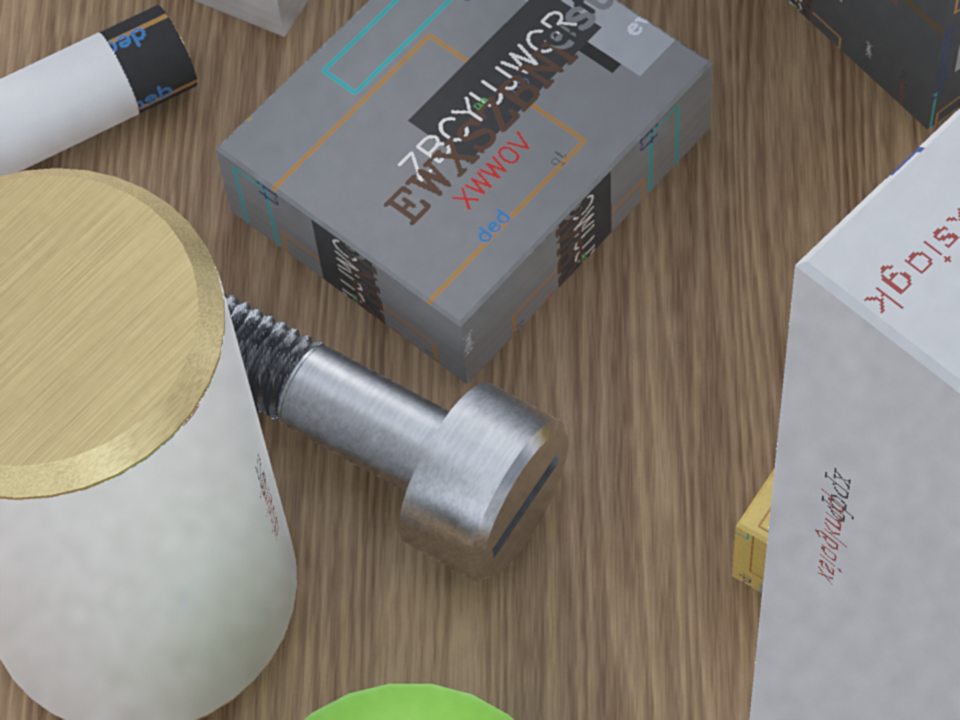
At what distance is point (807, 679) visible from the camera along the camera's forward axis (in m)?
0.349

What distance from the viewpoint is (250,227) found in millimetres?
618

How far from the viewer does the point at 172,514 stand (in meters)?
0.481

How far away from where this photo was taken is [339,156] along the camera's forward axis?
593 millimetres

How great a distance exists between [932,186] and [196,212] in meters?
0.368

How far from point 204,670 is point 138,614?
3.8 centimetres

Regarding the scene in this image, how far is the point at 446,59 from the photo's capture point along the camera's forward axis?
1.982ft

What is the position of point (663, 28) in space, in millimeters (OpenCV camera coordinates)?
(44, -79, 639)

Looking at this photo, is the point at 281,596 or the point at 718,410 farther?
the point at 718,410

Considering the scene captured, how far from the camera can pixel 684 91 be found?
598 millimetres

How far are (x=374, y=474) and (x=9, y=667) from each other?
0.280ft

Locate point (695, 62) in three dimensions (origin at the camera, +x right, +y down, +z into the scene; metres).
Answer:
(0.048, -0.066, 0.600)

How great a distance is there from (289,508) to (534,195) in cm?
8.6

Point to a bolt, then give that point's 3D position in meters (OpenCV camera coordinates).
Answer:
(414,444), at (-0.014, 0.018, 0.558)

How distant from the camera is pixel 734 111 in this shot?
0.627m

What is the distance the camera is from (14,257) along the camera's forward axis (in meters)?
0.475

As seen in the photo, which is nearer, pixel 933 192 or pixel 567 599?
pixel 933 192

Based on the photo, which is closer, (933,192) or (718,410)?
(933,192)
